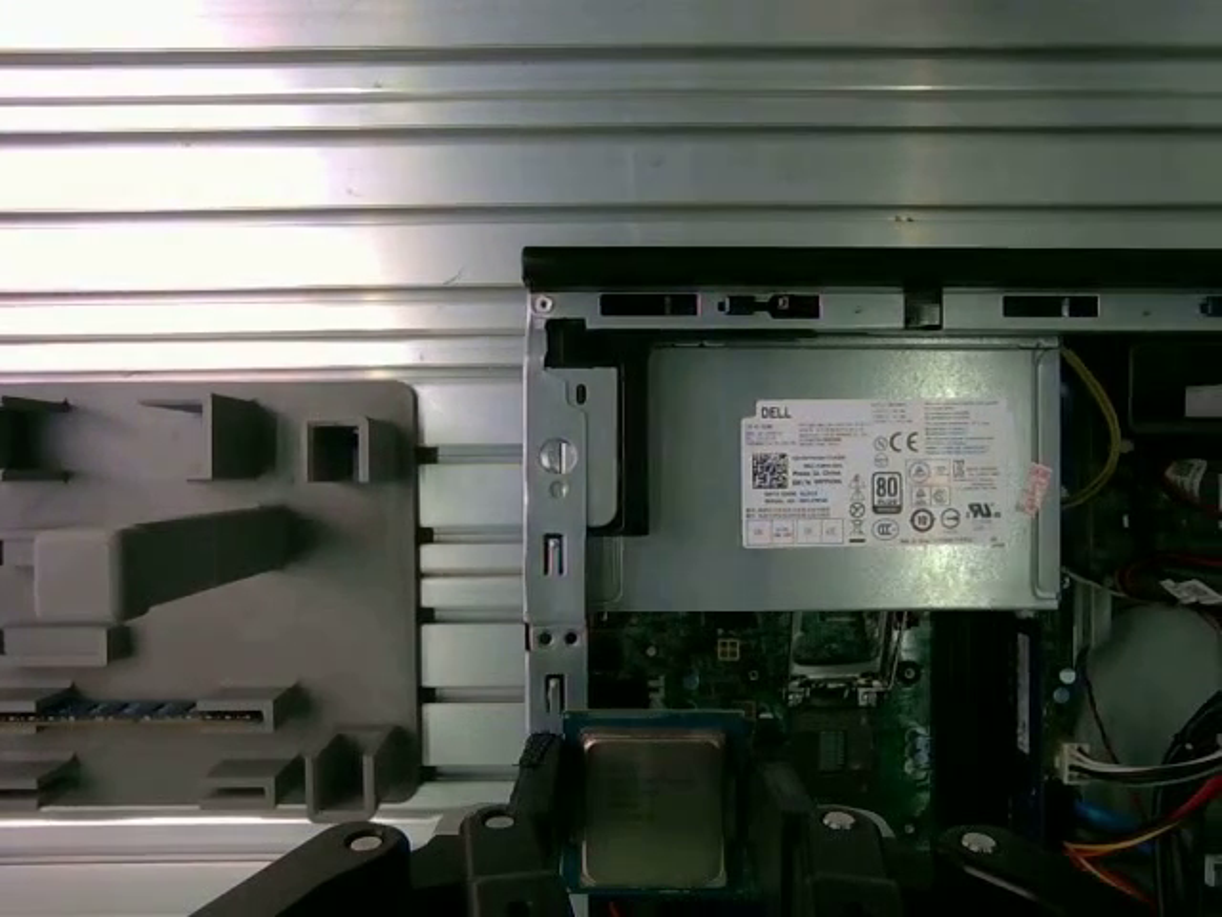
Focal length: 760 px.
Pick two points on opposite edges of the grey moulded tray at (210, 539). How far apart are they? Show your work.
True span ≈ 19.6 cm
Edges: (210, 384), (210, 809)
Apparent span = 809 - 384 = 425 px
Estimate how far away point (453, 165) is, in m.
0.37
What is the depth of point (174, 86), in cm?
37.6
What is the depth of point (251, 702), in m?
0.35
